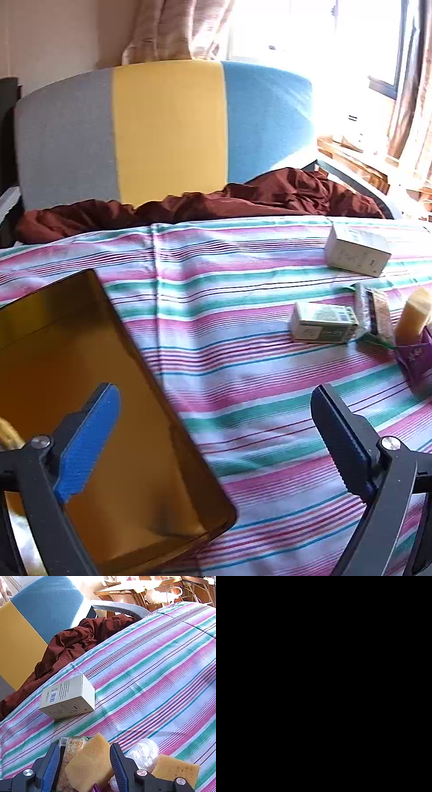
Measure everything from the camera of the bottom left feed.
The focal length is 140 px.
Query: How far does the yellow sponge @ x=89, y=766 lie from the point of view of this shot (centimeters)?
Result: 13.3 centimeters.
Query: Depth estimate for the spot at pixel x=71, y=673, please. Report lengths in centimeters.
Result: 32.4 centimeters.
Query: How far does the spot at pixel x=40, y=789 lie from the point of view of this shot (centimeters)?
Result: 5.3 centimeters.
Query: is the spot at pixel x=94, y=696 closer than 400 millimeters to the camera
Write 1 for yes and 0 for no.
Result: 1
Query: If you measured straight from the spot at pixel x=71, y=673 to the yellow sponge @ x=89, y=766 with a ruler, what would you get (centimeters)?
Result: 23.5 centimeters.
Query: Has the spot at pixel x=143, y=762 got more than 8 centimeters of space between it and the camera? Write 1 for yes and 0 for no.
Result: 1
